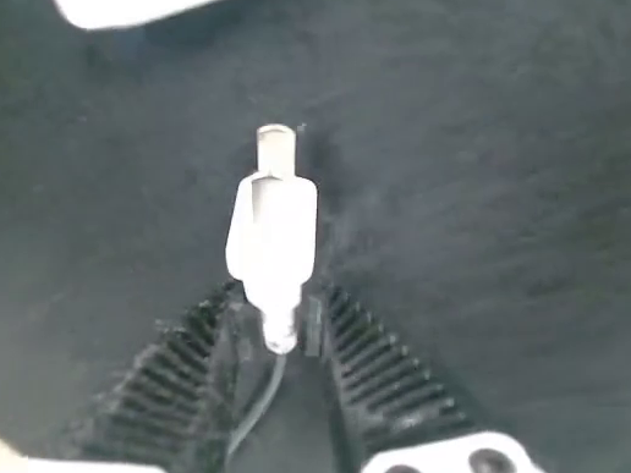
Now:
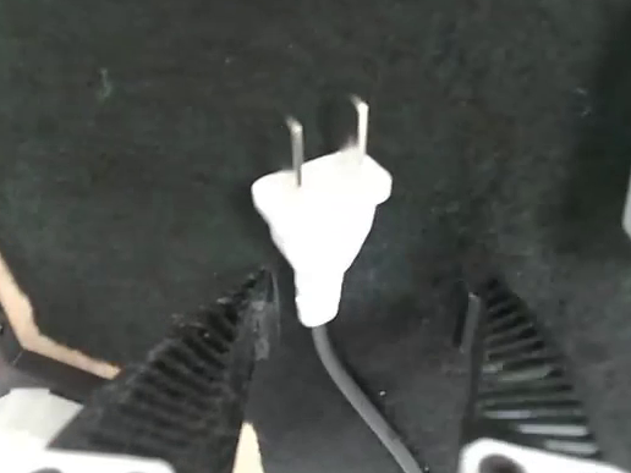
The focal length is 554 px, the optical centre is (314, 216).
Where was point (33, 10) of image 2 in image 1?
out of view
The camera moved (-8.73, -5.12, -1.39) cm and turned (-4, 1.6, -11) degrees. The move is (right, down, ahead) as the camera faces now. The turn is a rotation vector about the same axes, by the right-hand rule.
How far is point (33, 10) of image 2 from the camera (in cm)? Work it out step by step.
Match in image 1: out of view, so can't triangulate
Depth ≈ 9.9 cm
